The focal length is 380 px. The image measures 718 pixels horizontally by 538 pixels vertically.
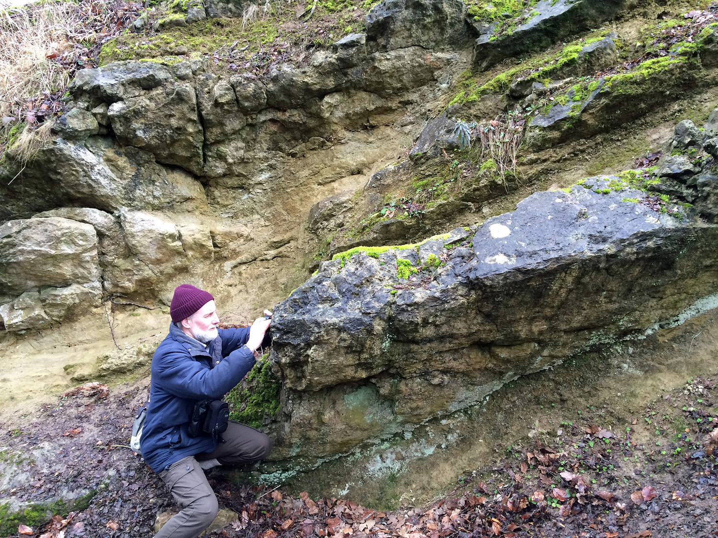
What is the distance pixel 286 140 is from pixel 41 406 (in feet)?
19.9

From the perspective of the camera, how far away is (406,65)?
23.6ft

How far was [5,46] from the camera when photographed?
8805mm

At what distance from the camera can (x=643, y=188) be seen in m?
3.97

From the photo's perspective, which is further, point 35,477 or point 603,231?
point 35,477

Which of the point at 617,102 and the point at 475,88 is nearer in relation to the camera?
the point at 617,102

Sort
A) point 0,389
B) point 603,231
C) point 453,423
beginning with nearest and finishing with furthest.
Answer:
point 603,231
point 453,423
point 0,389

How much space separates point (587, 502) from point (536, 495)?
419mm

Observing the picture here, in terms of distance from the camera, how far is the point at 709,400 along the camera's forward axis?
3.70 meters

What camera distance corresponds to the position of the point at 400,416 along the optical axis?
4.34 metres

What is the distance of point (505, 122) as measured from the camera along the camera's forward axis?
5641 mm

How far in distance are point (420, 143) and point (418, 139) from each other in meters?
0.39

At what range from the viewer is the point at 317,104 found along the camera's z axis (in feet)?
24.1

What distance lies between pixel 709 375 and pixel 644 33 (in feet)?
15.6

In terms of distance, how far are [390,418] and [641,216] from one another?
332 centimetres

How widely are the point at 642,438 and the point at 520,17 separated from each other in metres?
6.58

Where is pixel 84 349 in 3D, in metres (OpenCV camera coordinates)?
(-4.82, 1.42, 6.72)

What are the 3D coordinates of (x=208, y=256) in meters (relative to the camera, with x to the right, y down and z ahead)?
(-2.97, -0.25, 7.56)

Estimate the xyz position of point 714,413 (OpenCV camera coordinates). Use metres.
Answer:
(3.35, 1.36, 3.61)

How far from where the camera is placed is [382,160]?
7383 millimetres

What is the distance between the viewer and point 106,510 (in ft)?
14.3

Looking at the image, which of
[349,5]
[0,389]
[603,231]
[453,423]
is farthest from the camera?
[349,5]

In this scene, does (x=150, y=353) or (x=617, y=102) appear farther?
(x=150, y=353)
